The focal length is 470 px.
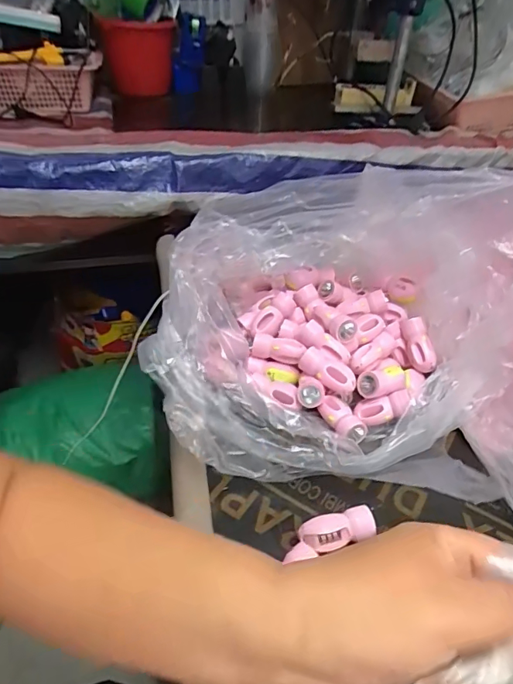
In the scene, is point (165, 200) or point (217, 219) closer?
point (217, 219)

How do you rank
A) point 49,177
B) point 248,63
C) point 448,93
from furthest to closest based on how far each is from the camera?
point 248,63 → point 448,93 → point 49,177

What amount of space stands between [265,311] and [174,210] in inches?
15.34

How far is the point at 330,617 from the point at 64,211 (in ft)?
2.69

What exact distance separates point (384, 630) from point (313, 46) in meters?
1.44

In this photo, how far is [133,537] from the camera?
255 millimetres

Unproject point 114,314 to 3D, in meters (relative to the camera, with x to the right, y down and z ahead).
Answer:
(-0.378, -0.072, 1.275)

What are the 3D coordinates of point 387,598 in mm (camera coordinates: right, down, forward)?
(55, 107, 189)

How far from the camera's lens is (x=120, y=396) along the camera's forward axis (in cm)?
112.0

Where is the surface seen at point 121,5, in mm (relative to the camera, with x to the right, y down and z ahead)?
(-324, -810, 1192)

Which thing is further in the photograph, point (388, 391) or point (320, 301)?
point (320, 301)

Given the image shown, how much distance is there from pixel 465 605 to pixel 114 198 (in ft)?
2.69

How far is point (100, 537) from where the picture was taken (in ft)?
0.84

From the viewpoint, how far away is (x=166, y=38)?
1.18m

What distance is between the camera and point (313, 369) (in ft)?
1.73

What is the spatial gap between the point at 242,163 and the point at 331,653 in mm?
826

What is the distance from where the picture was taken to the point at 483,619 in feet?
0.60

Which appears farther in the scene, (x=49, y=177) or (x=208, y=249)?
(x=49, y=177)

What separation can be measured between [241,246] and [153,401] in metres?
0.61

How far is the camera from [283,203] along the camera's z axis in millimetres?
571

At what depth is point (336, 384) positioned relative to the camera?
1.694 feet

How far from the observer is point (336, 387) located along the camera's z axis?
515 millimetres

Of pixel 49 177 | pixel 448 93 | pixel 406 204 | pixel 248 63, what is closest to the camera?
pixel 406 204
